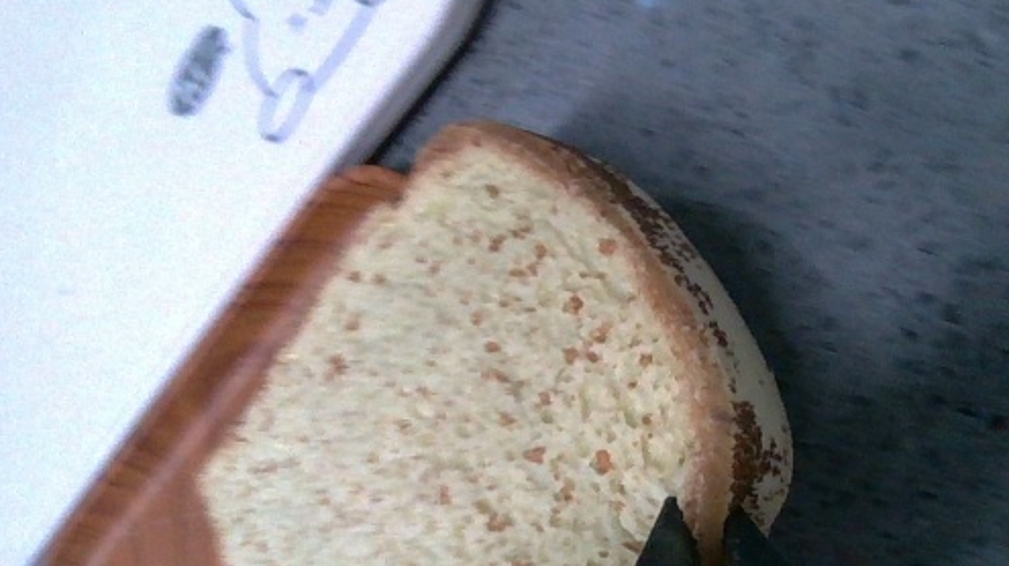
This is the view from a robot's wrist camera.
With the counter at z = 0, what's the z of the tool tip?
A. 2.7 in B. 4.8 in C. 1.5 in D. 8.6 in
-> C.
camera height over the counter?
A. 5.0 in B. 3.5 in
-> A.
